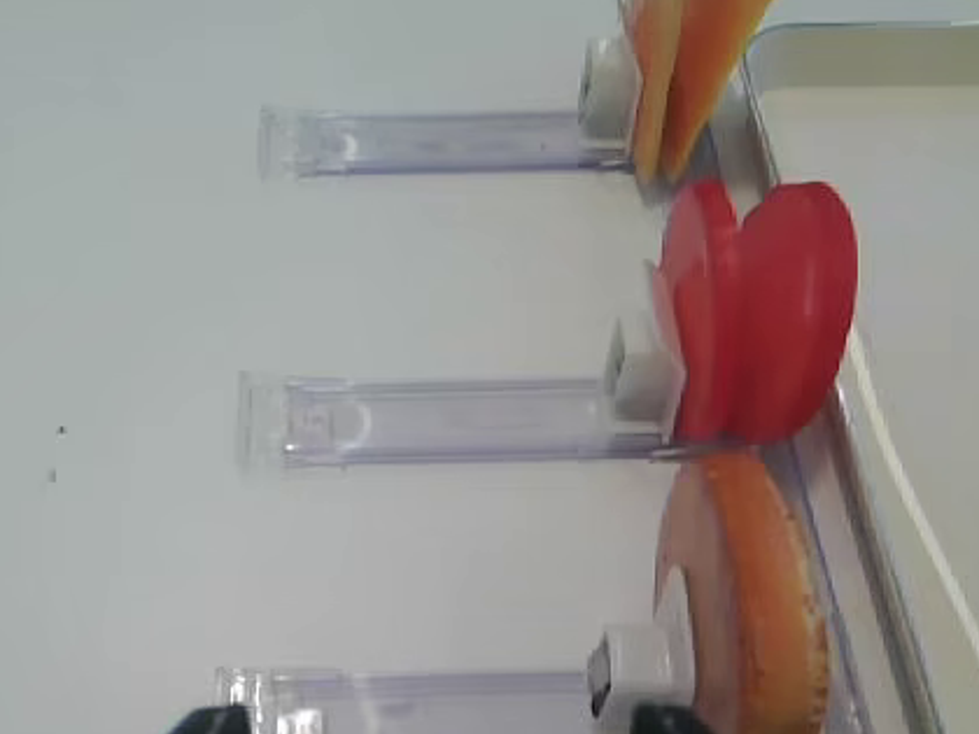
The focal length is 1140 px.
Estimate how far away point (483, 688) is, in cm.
33.9
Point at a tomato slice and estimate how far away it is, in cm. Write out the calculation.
Location: (700, 248)
Edge pixels: (695, 183), (711, 439)
Apparent span = √((711 - 695)² + (439 - 183)²) = 256 px
True span ≈ 7.9 cm
Distance from the camera = focal length · true span / apparent span = 1140 · 7.9 / 256 = 35.2 cm
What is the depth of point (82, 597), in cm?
35.7
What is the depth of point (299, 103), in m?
0.50
